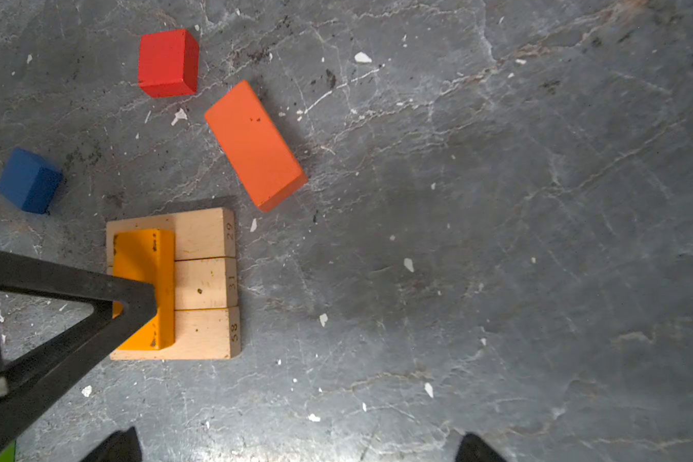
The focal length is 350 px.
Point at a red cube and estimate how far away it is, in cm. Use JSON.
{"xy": [168, 63], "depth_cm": 19.6}
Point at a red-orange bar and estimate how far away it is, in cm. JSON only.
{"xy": [255, 146], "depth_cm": 18.0}
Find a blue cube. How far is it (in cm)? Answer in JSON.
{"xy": [28, 180], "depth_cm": 21.7}
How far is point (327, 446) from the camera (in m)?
0.176
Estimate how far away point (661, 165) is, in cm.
14.8
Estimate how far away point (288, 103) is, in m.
0.193
